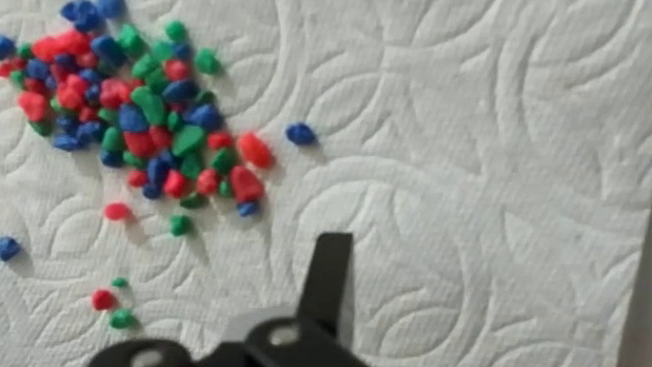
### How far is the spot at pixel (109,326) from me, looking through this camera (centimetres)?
About 23.3 centimetres from the camera.

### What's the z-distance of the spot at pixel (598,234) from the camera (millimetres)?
Around 159 millimetres.

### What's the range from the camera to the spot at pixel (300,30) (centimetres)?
I'd say 18.1 centimetres.

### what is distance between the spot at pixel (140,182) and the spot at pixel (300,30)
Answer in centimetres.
Estimated: 6.3 centimetres.

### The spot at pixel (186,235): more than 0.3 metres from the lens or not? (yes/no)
no

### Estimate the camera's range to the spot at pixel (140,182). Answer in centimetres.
I'd say 21.1 centimetres.

